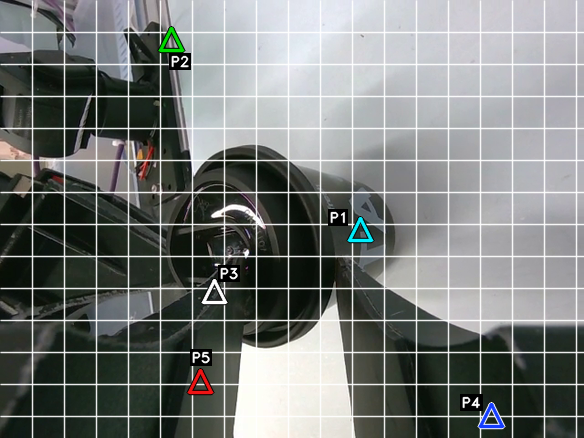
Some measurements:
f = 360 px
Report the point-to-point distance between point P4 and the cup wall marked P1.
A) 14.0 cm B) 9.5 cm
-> A)
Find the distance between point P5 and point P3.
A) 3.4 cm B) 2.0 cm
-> A)
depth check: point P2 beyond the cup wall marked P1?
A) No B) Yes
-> B)
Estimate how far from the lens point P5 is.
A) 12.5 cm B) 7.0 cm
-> B)
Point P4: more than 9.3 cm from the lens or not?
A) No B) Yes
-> A)
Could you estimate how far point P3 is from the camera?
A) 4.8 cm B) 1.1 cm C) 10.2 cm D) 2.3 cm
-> C)
